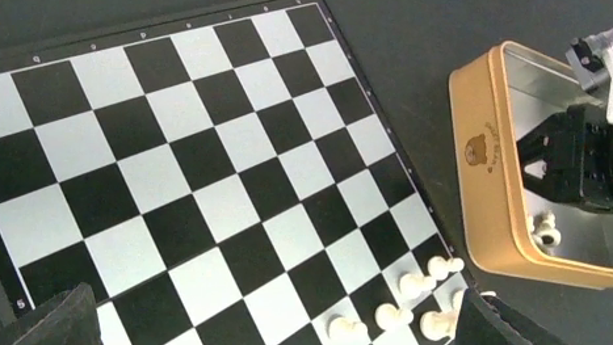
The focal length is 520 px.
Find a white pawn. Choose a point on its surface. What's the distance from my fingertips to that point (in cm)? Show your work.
Where the fingertips would meet: pixel (280, 321), depth ≈ 9.6 cm
White pawn: pixel (389, 316), depth ≈ 31.4 cm
Ahead = object depth − fingertip depth = 31.4 − 9.6 = 21.8 cm
Right of the fingertips ≈ 6.8 cm
Down from the fingertips ≈ 7.3 cm
Total distance = √(ahead² + right² + down²) = √(21.8² + 6.8² + 7.3²) = 24.0 cm
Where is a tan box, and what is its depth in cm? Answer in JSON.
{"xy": [503, 93], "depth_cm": 39.9}
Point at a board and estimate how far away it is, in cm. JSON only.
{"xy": [202, 165], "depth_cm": 29.8}
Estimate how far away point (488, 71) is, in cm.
41.6
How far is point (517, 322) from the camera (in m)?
0.08
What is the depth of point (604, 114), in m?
0.35
